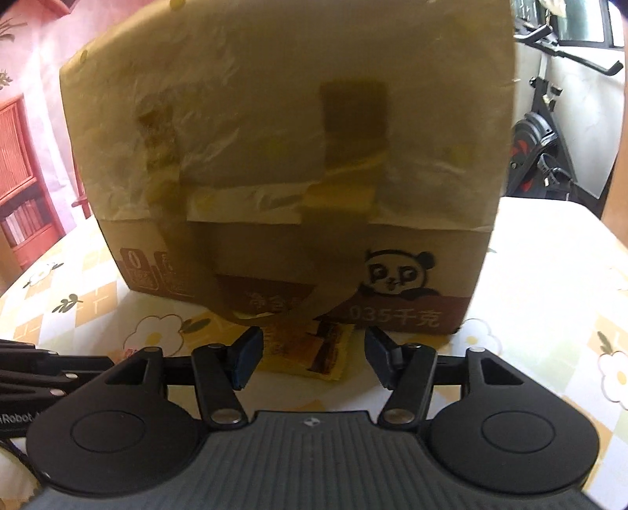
lens-to-point at 150,129 distance	14 centimeters
lens-to-point at 364,47 distance	10 centimeters
lens-to-point at 400,86 distance	10 centimeters
lens-to-point at 125,199 distance	18 centimeters
